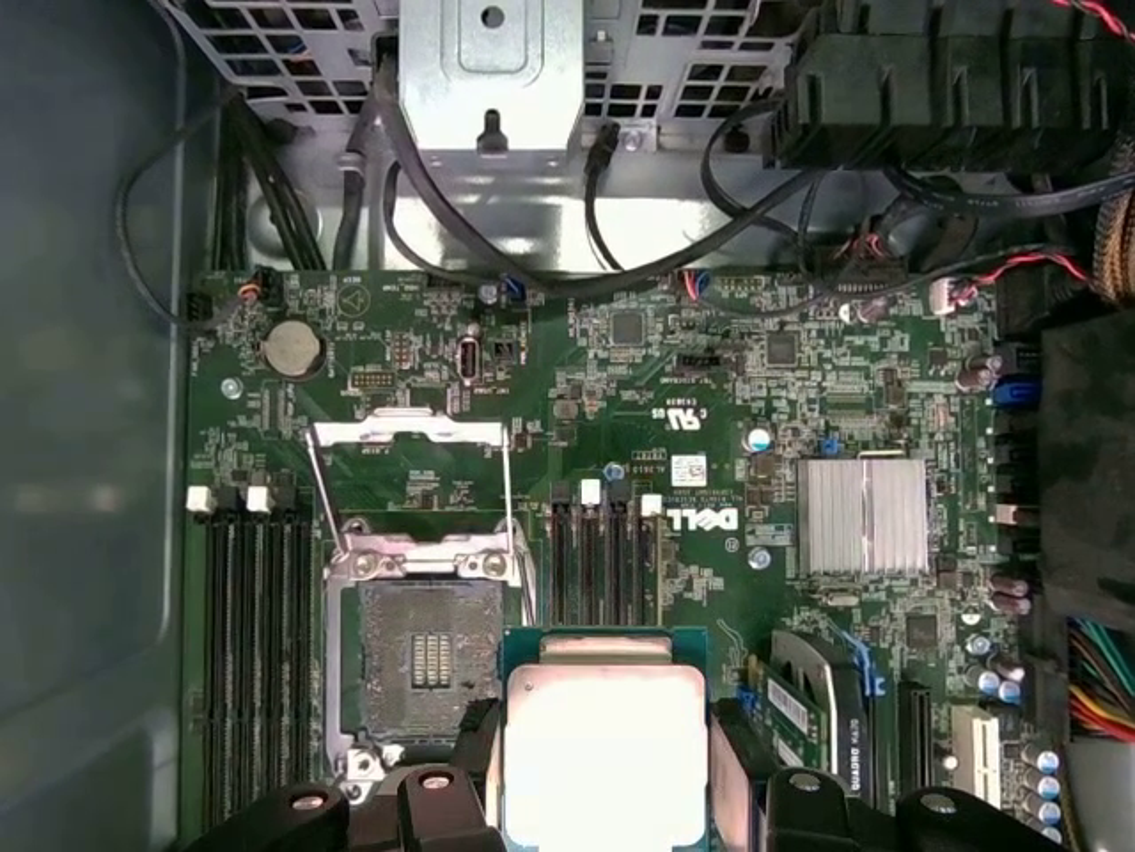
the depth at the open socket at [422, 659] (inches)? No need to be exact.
10
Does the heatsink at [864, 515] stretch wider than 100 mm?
no
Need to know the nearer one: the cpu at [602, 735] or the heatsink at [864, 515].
cpu
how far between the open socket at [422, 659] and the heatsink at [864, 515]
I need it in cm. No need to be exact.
17
